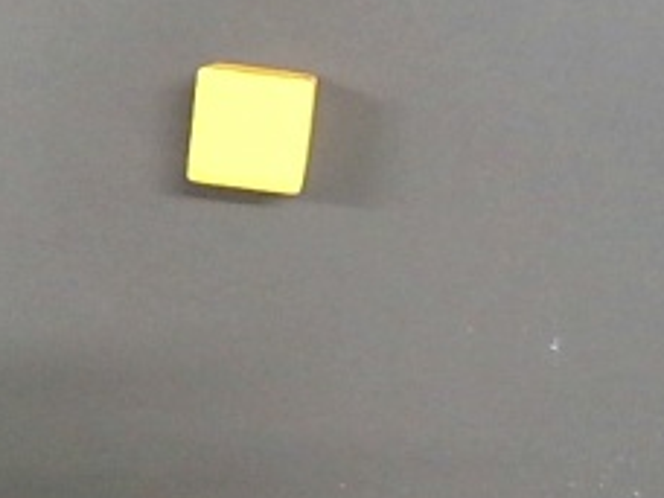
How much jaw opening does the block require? 2.0 inches
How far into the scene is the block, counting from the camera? 19.5 inches
